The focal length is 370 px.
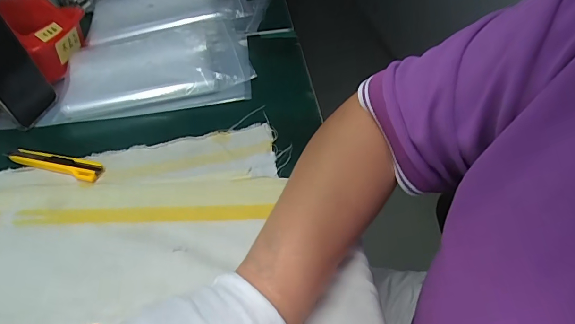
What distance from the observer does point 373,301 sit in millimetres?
265

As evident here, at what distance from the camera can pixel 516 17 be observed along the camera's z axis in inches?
9.05

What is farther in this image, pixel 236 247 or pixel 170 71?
pixel 170 71

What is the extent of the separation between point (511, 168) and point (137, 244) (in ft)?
0.89

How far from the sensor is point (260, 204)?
338mm

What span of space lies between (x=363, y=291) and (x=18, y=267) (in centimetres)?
27.7

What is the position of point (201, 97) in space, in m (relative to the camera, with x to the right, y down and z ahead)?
(-0.110, -0.082, 0.474)

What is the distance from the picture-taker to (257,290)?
21.6 cm

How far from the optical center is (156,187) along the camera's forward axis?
358 mm

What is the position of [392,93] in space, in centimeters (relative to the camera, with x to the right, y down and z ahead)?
(7.9, -5.1, 29.4)

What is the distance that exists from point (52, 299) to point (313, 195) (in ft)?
0.69

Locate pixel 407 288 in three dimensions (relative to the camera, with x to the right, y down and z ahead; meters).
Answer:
(0.143, 0.152, 0.456)

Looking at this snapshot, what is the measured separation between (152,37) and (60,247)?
358mm

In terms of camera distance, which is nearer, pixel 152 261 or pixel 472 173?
pixel 472 173

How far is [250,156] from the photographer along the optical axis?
14.95 inches

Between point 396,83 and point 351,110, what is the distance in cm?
4.4

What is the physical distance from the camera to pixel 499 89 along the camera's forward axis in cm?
22.3

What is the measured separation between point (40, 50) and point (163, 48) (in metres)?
0.16

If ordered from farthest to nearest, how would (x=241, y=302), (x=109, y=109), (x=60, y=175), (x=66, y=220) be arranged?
(x=109, y=109), (x=60, y=175), (x=66, y=220), (x=241, y=302)

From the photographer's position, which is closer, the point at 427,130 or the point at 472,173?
the point at 472,173

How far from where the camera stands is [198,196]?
0.35m

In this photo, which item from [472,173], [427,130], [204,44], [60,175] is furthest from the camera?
[204,44]

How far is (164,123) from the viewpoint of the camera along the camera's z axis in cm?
46.9
